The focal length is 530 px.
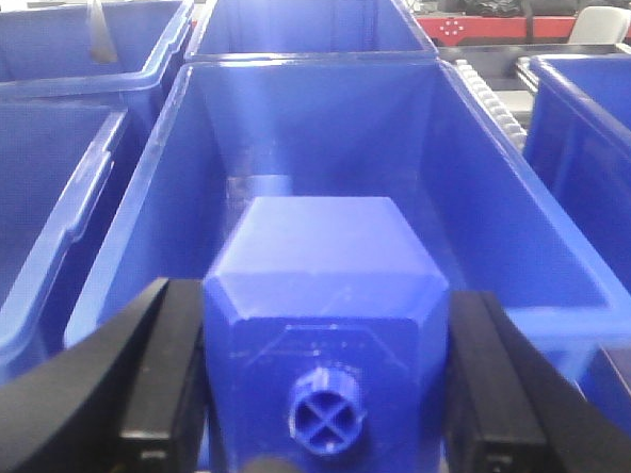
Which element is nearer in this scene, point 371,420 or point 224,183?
point 371,420

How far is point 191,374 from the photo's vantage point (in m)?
0.09

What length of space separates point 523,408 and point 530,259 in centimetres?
39.5

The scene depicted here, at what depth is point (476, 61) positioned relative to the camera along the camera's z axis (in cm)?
116.3

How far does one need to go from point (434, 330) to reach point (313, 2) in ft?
3.51

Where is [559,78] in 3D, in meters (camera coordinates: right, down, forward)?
(0.291, -0.190, 0.628)

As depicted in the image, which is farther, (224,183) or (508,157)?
(224,183)

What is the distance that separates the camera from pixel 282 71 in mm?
674

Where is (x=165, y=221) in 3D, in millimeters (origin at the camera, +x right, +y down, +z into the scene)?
(-139, -15, 487)

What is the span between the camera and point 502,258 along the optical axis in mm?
494

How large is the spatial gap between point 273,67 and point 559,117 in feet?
1.18

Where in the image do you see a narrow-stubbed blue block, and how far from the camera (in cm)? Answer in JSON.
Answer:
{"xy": [322, 284], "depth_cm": 8.6}

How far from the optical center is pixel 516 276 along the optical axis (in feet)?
1.53

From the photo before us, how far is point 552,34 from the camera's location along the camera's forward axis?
242.0 centimetres

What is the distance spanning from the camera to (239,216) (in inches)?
26.63

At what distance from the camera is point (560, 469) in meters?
0.07

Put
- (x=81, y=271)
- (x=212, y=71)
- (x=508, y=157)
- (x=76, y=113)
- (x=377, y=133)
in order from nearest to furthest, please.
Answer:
(x=81, y=271), (x=508, y=157), (x=76, y=113), (x=212, y=71), (x=377, y=133)

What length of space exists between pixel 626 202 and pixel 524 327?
278mm
